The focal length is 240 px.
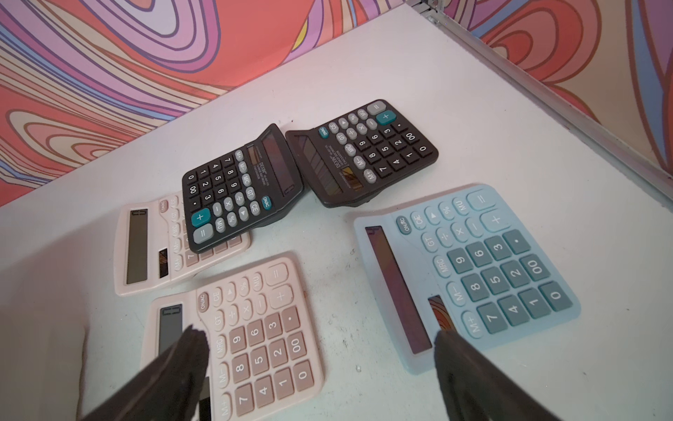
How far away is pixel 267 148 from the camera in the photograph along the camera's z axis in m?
0.31

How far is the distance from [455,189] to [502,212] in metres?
0.05

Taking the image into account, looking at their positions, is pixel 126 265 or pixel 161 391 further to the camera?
pixel 126 265

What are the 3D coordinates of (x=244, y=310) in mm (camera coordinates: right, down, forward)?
(-81, 94, 237)

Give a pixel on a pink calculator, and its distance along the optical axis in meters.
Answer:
(152, 241), 0.297 meters

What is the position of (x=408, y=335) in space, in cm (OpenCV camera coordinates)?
(6.2, 8.6, 17.3)

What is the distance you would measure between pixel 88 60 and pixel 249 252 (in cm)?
41.3

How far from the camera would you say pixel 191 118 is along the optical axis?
433 millimetres

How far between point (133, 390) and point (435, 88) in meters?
0.39

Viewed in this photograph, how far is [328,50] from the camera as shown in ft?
1.40

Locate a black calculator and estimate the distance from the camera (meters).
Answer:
[236, 189], 0.293 meters

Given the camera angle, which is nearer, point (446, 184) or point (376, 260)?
point (376, 260)

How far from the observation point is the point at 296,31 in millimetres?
441

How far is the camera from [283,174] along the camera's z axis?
0.936ft

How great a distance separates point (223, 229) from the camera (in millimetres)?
272

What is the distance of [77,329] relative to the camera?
0.29 metres

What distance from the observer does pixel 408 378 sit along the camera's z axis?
0.630 feet

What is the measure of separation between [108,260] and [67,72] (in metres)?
0.30

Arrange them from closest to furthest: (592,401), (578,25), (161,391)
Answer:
1. (161,391)
2. (592,401)
3. (578,25)
